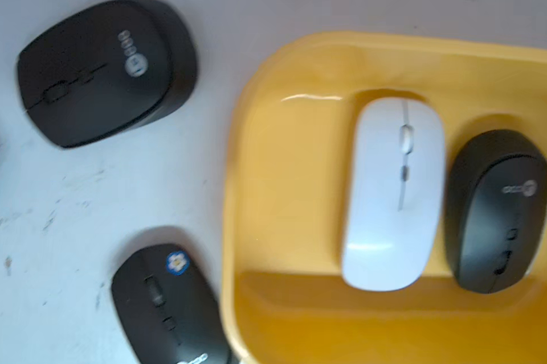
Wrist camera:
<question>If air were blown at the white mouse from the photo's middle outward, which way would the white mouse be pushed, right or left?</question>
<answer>Right</answer>
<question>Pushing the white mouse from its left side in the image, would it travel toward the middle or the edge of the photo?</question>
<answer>The edge</answer>
